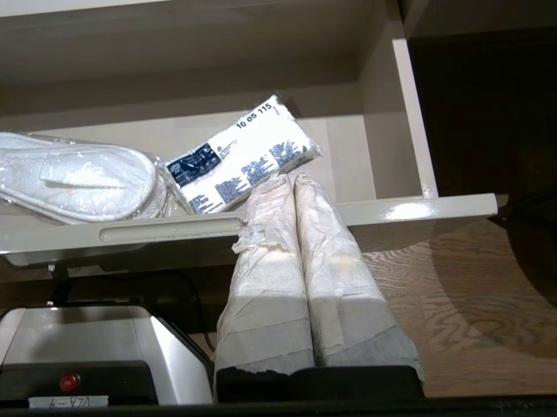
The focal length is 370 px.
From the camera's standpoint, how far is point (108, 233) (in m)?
0.333

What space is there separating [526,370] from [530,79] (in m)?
0.754

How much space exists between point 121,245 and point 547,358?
3.285 ft

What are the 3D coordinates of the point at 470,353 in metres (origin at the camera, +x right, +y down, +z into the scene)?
(0.442, 0.335, 0.888)

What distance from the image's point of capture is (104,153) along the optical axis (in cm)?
47.8

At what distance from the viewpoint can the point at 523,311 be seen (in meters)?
0.920

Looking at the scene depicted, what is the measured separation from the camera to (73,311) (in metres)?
0.623

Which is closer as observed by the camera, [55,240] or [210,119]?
[55,240]

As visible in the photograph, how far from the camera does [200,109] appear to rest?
1.768ft

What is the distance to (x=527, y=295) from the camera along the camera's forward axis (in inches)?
36.57

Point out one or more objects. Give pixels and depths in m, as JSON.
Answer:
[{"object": "tissue pack", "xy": [240, 153], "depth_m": 0.505}]

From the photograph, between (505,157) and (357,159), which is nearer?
(357,159)

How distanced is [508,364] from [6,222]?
1040mm

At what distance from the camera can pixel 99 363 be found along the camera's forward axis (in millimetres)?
600

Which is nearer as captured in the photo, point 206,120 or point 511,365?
point 206,120

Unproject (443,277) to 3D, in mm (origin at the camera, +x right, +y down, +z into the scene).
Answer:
(396, 166, 924)

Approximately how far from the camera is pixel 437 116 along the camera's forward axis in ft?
3.340

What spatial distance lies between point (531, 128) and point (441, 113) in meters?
0.235
